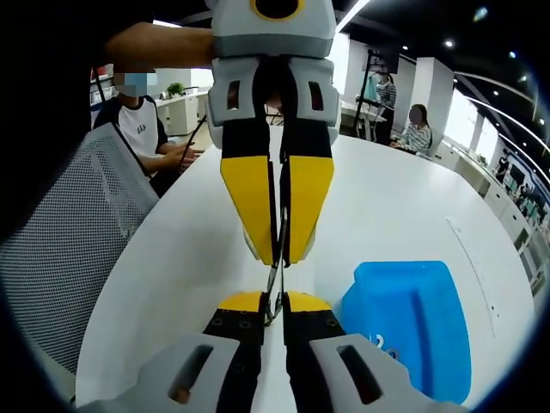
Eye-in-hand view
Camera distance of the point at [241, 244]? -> Its depth is about 204 mm.
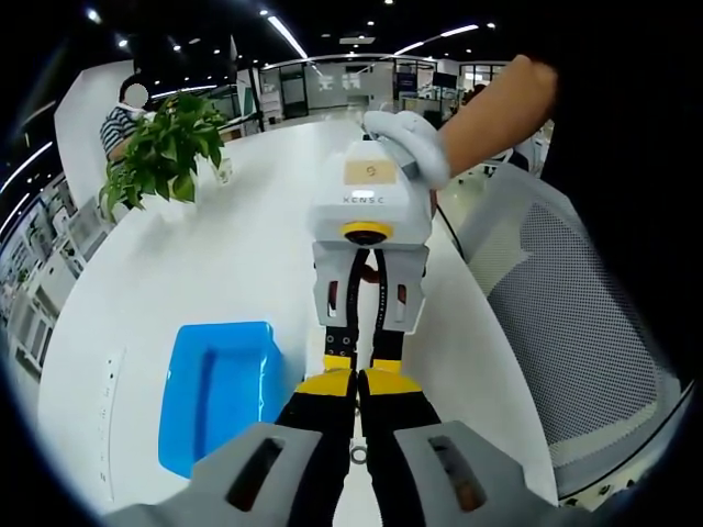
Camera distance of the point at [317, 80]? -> Its depth is about 4406 mm.
